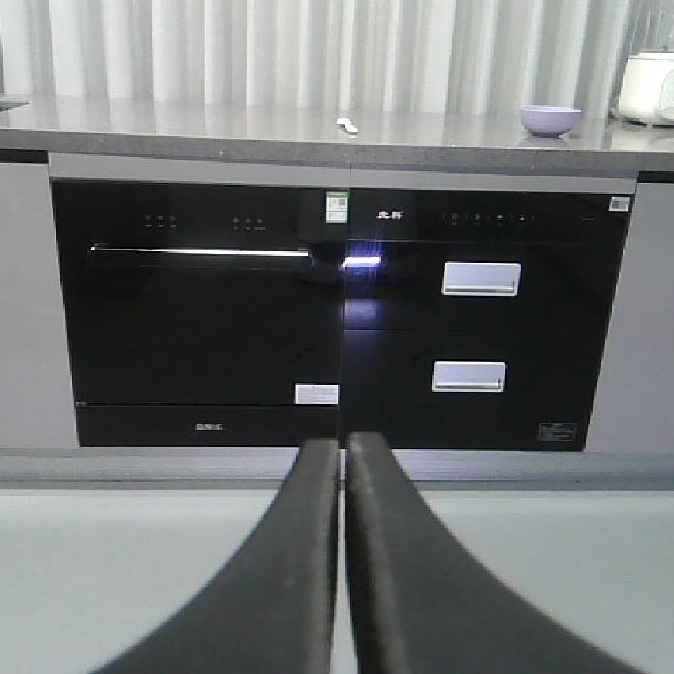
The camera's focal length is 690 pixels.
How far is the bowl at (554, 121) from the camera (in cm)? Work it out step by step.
Physical span: about 12.2 cm
Edges: (521, 121), (577, 121)
Apparent span = 577 - 521 = 56 px
Distance from the camera = focal length * physical span / apparent span = 690 * 12.2 / 56 = 150.3 cm
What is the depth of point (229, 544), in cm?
146.1
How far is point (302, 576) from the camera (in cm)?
7.7
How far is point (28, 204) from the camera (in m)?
1.35
